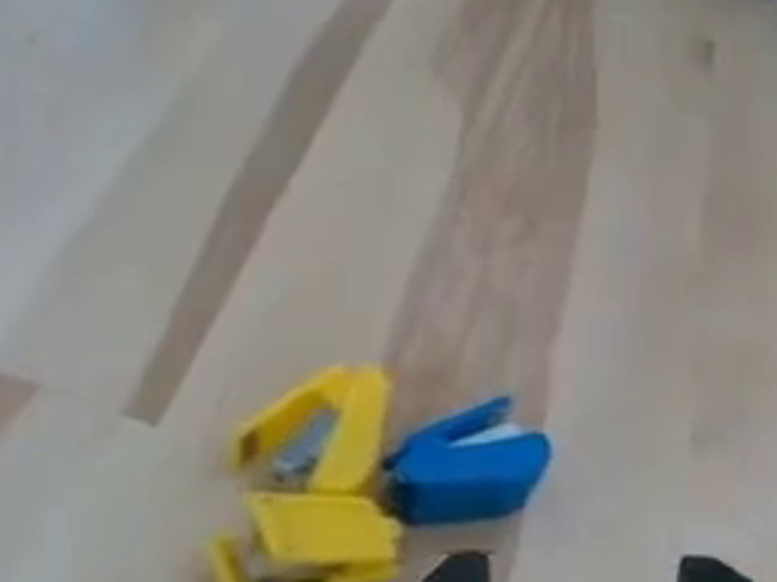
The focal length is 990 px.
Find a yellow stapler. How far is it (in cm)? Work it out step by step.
Location: (314, 559)
Opposite edges: (210, 559), (396, 559)
Apparent size = 396 - 210 = 186 px
Real size ~ 3.9 cm
Distance from the camera = focal length * real size / apparent size = 990 * 3.9 / 186 = 20.8 cm
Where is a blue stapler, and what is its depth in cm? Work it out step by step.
Location: (468, 465)
Opposite edges: (447, 420), (486, 516)
Apparent size = sqrt((486 - 447)**2 + (516 - 420)**2) = 104 px
Real size ~ 2.5 cm
Distance from the camera = focal length * real size / apparent size = 990 * 2.5 / 104 = 23.8 cm
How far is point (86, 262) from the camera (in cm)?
25.4
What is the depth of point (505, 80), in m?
0.369
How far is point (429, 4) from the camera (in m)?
0.385
